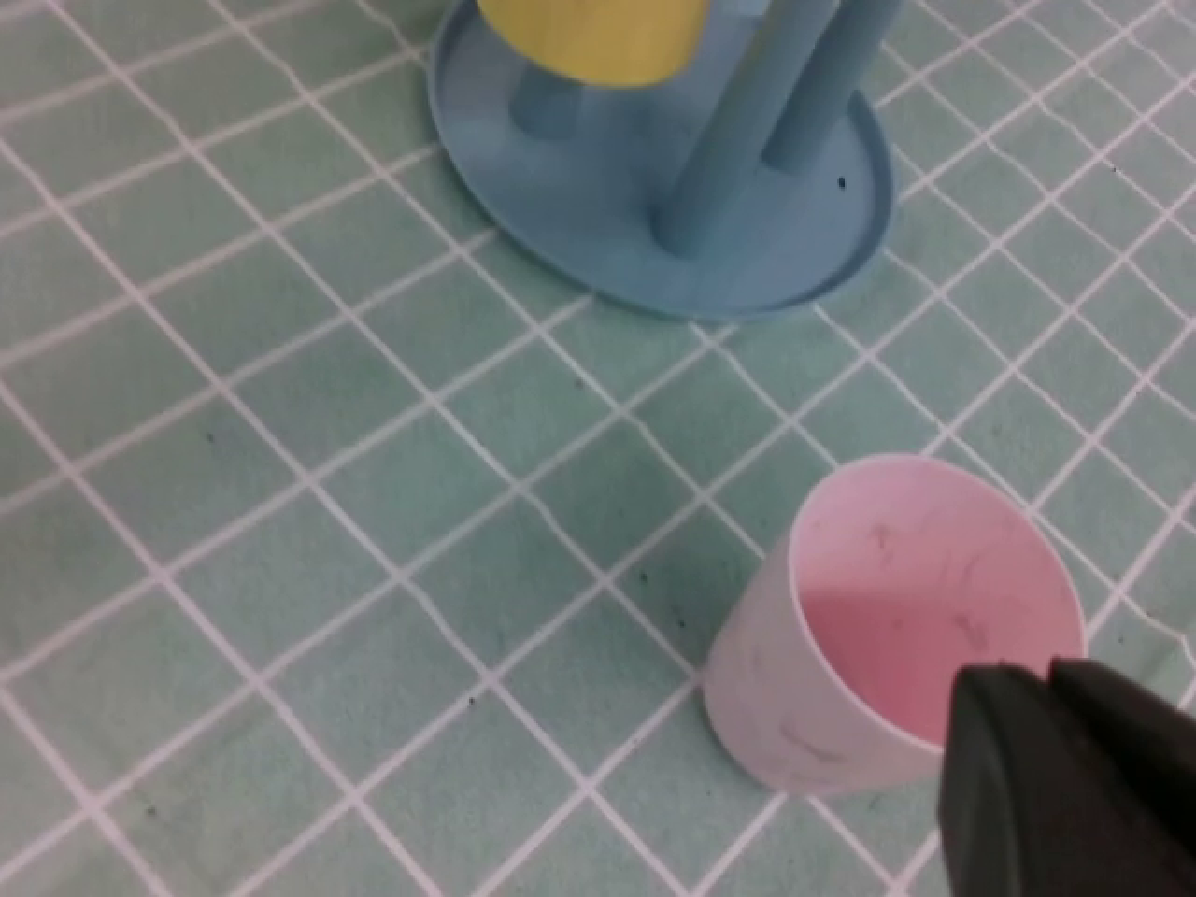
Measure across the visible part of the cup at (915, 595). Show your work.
True size ≈ 10.1 cm
Opposite edges: (726, 745), (1021, 513)
Apparent size = √((1021 - 726)² + (745 - 513)²) = 375 px
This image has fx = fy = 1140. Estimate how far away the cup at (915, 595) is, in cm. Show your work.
Distance = focal length × true size / apparent size = 1140 × 10.1 / 375 = 30.7 cm
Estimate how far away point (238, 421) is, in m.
0.33
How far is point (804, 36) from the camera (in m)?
0.34
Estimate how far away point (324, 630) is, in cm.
31.1
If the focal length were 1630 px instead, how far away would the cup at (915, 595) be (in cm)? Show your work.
Distance = focal length × true size / apparent size = 1630 × 10.1 / 375 = 43.9 cm
